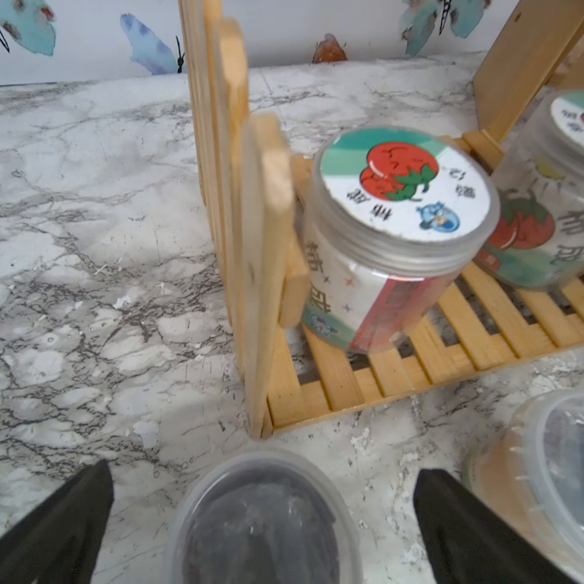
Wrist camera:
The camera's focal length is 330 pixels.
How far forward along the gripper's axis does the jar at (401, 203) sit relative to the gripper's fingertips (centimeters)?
The jar at (401, 203) lies ahead of the gripper tips, along the gripper axis, by 7.6 centimeters.
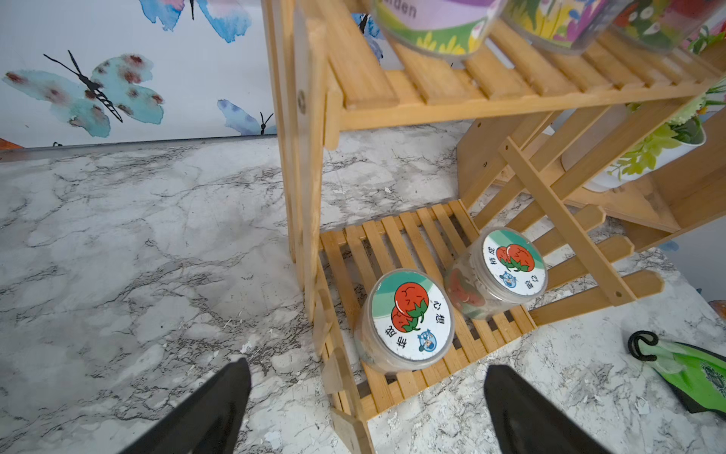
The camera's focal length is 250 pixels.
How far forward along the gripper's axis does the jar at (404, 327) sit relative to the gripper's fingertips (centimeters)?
The jar at (404, 327) lies ahead of the gripper tips, along the gripper axis, by 10.1 centimeters.
